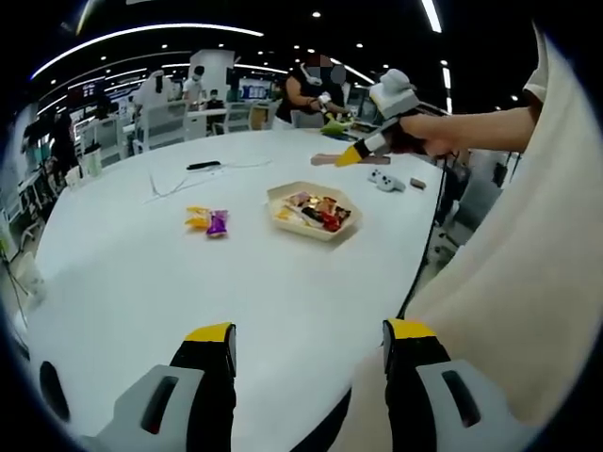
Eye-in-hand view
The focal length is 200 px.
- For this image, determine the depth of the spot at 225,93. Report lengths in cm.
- 301.3 cm
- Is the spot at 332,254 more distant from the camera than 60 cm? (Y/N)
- N
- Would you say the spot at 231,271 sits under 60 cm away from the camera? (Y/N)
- Y
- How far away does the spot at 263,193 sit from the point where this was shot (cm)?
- 50.2 cm
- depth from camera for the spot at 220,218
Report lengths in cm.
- 36.7 cm
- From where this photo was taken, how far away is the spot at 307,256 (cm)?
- 34.8 cm
